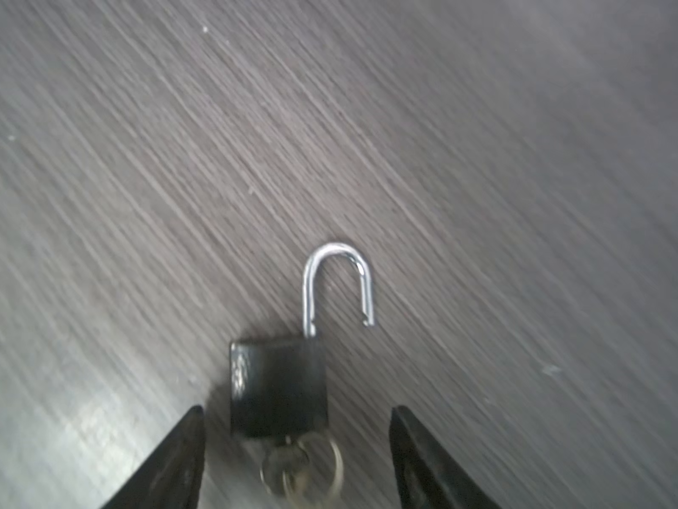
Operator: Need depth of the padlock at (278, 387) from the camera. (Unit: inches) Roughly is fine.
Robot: Estimated at 3 in.
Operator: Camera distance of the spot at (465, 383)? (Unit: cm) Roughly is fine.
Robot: Its depth is about 11 cm.
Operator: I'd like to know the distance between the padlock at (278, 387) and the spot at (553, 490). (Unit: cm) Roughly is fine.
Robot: My estimate is 11 cm.
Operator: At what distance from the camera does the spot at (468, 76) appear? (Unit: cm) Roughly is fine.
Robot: 13 cm or so.
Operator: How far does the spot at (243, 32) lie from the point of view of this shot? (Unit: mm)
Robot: It's roughly 115 mm from the lens.
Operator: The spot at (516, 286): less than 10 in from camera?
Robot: Yes
